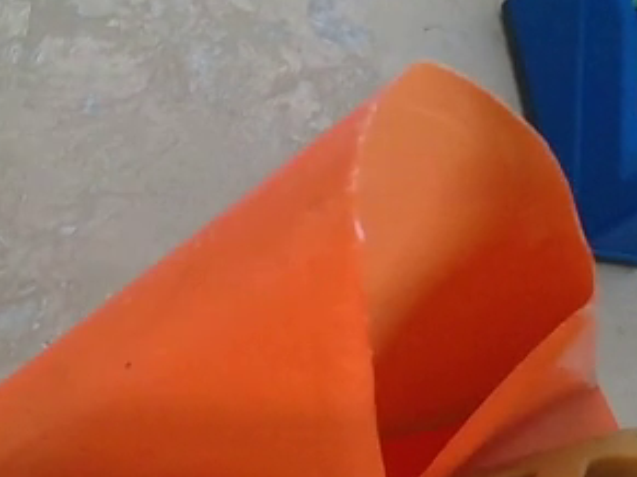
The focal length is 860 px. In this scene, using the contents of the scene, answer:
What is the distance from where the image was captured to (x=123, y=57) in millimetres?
330

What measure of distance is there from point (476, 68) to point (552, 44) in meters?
0.038

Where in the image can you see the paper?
(145,423)

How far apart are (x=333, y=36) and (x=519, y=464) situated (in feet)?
0.974

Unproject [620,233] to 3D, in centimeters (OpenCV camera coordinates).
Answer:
(13.7, -0.2, 39.3)

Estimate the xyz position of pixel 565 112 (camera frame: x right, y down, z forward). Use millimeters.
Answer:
(118, -60, 415)

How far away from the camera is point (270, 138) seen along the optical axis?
0.350 meters

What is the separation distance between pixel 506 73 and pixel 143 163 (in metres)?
0.217

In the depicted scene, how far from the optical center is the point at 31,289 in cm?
27.2

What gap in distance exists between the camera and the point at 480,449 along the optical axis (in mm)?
125

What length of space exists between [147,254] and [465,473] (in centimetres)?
19.3

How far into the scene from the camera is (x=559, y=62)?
42.4 cm

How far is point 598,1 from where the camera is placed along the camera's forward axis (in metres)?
0.408

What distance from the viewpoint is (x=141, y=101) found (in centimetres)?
32.6

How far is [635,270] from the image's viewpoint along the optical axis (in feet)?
1.414

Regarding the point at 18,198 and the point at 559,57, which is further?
the point at 559,57
